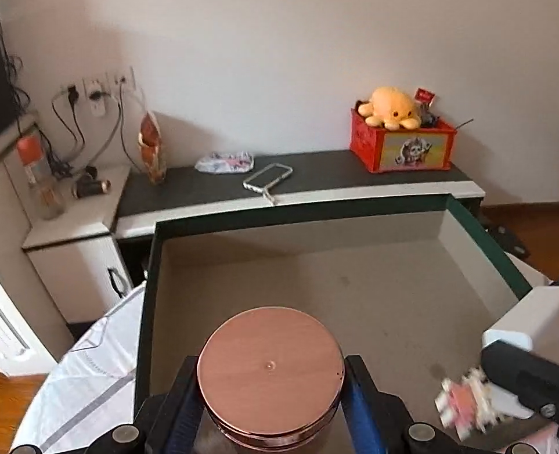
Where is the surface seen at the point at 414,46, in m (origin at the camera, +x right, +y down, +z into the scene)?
(0.489, -0.671, 1.124)

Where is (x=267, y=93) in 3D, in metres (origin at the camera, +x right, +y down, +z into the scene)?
(-0.038, -0.451, 1.144)

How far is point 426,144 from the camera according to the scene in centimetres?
112.1

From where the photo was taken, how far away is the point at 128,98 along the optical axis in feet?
3.443

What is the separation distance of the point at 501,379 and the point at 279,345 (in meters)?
0.087

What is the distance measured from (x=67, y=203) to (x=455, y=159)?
151.8 centimetres

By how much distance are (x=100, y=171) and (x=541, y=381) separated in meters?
1.291

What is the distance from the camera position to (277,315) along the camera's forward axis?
0.114 metres

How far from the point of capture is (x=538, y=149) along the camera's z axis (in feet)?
4.830

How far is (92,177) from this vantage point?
3.484 ft

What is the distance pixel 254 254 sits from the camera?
322 mm

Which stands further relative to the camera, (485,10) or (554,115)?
(554,115)

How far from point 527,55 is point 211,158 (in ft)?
4.745

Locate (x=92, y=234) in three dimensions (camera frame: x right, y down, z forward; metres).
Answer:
(-0.505, 0.009, 0.874)

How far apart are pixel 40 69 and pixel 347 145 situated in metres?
1.132

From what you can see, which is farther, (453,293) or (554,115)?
(554,115)

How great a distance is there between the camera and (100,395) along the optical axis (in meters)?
0.215

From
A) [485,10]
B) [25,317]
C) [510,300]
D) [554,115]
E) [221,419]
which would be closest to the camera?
[221,419]

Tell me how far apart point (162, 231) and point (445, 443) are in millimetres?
266

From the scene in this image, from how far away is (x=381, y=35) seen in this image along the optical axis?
1087mm

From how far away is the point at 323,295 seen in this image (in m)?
0.292

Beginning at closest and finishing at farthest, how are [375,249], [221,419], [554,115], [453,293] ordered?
[221,419] < [453,293] < [375,249] < [554,115]

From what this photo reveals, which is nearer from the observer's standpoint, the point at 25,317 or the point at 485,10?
the point at 25,317
